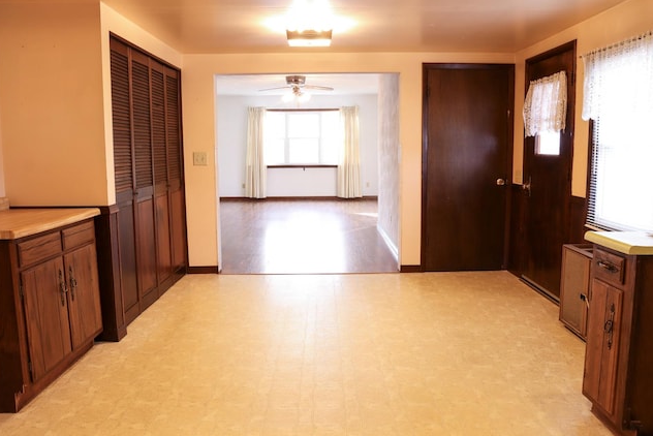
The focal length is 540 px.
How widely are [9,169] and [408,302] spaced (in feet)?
10.00

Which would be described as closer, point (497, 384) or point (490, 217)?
point (497, 384)

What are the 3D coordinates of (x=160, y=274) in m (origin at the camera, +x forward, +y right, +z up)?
(4.65, -1.42, -0.48)

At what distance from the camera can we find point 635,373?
2.28m

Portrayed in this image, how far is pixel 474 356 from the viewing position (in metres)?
3.29

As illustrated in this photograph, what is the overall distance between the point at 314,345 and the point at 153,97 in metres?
2.48

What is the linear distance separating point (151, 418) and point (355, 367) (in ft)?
3.83

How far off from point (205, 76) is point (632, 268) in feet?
13.9

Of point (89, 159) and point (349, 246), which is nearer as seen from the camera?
point (89, 159)

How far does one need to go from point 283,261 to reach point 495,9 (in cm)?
342

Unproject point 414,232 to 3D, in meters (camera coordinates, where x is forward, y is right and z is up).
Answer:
(5.50, 0.90, -0.15)

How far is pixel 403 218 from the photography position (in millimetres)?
5490

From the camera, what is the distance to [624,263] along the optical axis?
2295mm

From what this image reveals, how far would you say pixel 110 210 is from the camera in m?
3.49

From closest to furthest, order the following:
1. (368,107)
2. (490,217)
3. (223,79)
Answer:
(490,217) < (223,79) < (368,107)

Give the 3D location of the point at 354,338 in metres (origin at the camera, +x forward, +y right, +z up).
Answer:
(3.63, 0.19, -0.81)

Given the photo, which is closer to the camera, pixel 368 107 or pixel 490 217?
pixel 490 217

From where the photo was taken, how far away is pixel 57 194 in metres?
3.48

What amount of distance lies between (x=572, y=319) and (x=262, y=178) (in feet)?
29.7

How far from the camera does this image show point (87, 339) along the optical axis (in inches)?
129

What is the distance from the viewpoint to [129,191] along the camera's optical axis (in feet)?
12.9

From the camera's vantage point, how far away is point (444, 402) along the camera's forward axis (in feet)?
8.91

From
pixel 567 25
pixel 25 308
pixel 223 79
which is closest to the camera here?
pixel 25 308
